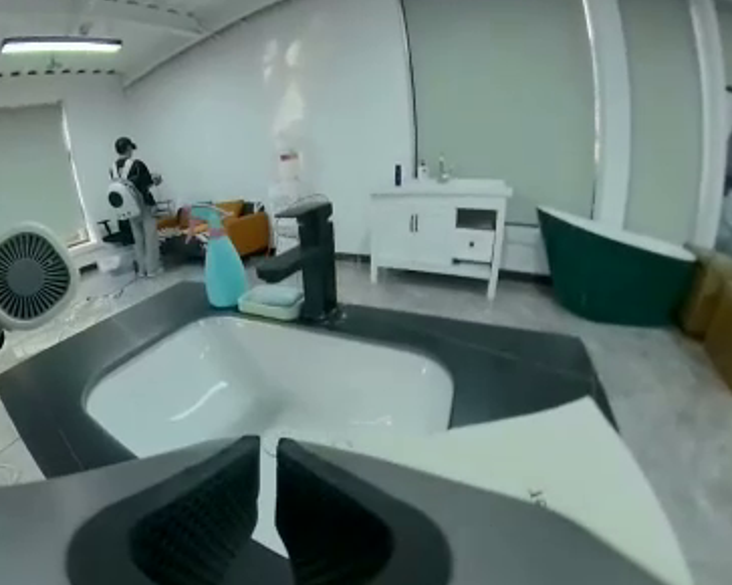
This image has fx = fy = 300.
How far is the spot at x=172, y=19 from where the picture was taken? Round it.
about 7ft
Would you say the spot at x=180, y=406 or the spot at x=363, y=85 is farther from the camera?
the spot at x=363, y=85
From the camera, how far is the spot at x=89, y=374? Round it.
about 1ft
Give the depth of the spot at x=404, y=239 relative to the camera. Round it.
about 8ft
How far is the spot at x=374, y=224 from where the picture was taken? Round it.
about 8ft
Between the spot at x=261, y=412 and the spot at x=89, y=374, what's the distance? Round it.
about 1ft
